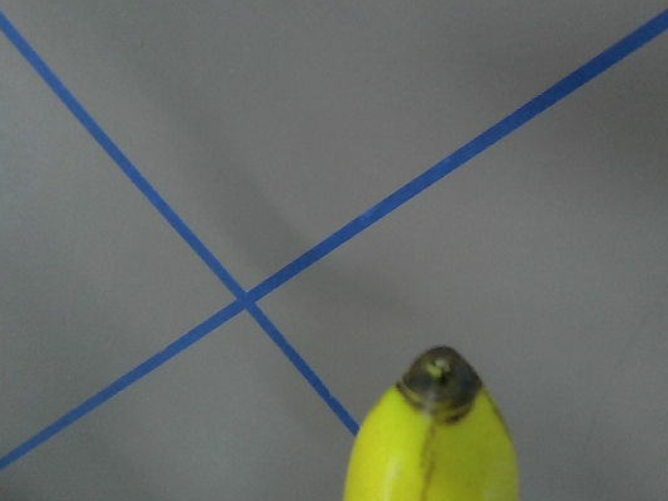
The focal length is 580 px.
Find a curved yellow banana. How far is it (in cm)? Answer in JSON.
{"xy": [432, 471], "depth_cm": 14.0}
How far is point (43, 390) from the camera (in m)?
0.53
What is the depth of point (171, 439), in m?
0.52
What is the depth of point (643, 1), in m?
0.33
